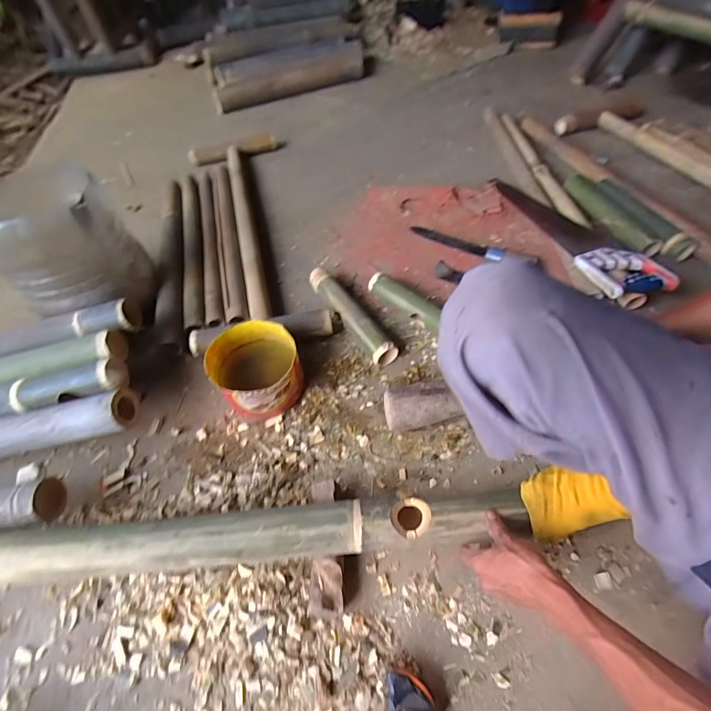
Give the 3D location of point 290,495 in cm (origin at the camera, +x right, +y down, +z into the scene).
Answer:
(-10.0, 21.6, 60.6)

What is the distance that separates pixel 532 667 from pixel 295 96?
5.379ft

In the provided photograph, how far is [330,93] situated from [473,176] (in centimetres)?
69.0

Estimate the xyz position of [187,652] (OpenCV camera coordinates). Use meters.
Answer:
(-0.212, 0.375, 0.496)

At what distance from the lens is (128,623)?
1.688 ft

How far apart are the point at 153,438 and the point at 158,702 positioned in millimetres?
366

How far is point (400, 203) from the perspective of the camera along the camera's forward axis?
98.3 cm

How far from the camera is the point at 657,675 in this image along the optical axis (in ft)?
0.947

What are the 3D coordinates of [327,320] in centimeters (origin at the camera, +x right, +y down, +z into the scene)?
(-5.3, -6.6, 74.6)

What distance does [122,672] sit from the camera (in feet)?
1.596

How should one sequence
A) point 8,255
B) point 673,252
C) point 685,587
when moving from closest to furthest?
point 685,587
point 8,255
point 673,252

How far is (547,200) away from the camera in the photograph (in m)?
0.910

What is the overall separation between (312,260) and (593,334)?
0.747 meters

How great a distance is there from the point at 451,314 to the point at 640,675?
302mm

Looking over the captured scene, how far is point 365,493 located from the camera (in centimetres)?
60.7

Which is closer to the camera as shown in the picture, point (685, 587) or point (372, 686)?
point (685, 587)

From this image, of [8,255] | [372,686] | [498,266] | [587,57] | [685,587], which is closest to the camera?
[498,266]

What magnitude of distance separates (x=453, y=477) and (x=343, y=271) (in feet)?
1.632

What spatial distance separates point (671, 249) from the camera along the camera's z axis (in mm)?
794

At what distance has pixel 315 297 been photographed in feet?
2.764

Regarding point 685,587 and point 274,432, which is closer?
point 685,587

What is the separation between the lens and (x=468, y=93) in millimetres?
1251

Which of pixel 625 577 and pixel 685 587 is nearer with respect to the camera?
pixel 685 587
